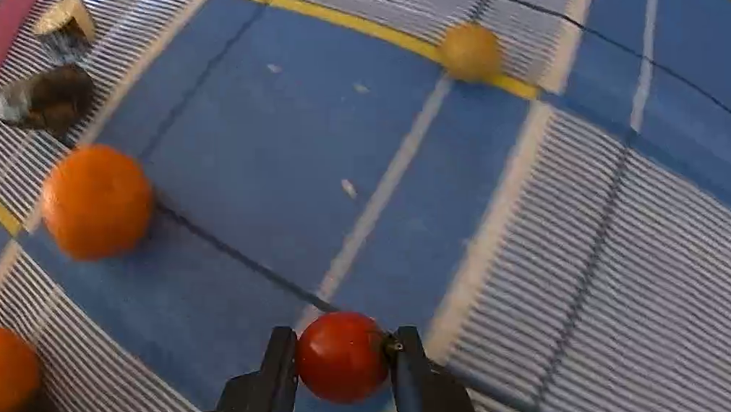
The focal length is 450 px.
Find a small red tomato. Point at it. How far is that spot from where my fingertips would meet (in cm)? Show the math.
Where the fingertips would meet: pixel (347, 343), depth ≈ 12.9 cm
Small red tomato: pixel (343, 360), depth ≈ 10.9 cm
Forward = object depth - fingertip depth = 10.9 - 12.9 = -2.0 cm
Right of the fingertips ≈ -0.1 cm
Down from the fingertips ≈ -0.1 cm
Distance = sqrt(forward^2 + right^2 + down^2) = sqrt((-2.0)^2 + (-0.1)^2 + (-0.1)^2) = 2.0 cm
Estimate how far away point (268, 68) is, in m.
0.179
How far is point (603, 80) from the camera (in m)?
0.156
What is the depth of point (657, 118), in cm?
14.7
